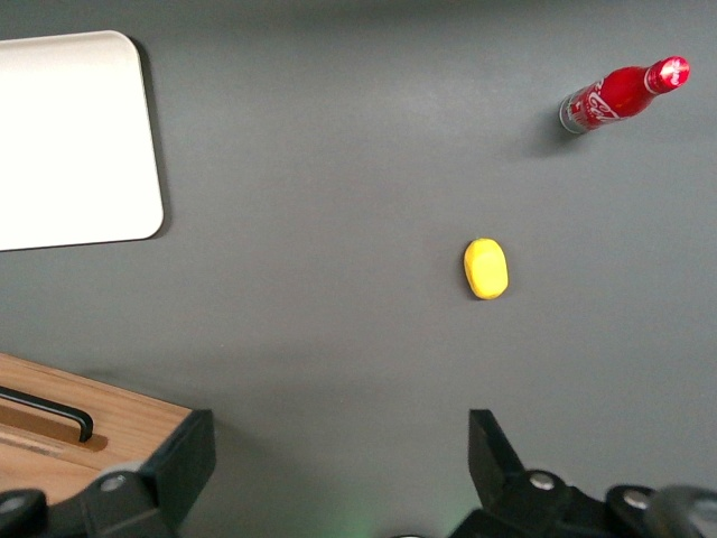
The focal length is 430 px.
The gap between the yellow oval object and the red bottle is 163mm.
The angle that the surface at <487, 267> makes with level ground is 2 degrees.
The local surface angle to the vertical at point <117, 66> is 89 degrees.
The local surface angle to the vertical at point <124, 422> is 0 degrees.
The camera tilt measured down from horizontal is 81 degrees.
